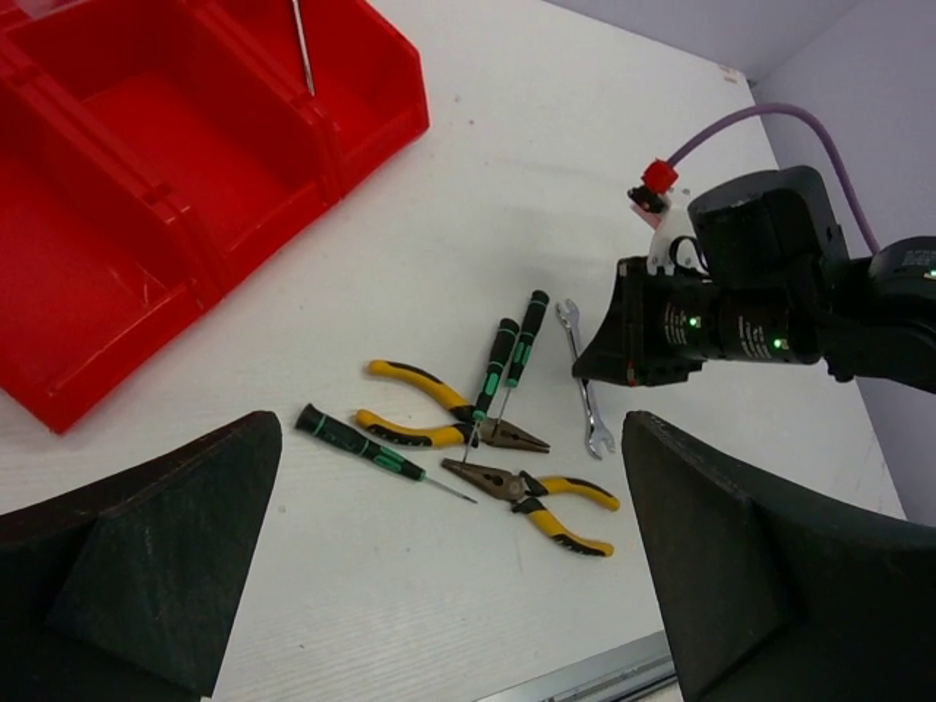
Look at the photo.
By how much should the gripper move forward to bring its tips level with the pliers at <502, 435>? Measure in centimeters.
16.0 cm.
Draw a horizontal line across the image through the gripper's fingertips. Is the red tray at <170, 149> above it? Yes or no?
Yes.
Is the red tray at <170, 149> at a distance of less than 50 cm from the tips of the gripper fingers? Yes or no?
Yes.
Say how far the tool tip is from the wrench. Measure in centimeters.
37.8 cm.
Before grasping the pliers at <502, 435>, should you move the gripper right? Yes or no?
Yes.
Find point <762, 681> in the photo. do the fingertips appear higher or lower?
Higher.
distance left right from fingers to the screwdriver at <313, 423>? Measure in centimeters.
Left by 9.9 cm.
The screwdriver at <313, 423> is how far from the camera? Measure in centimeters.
38.1 cm.
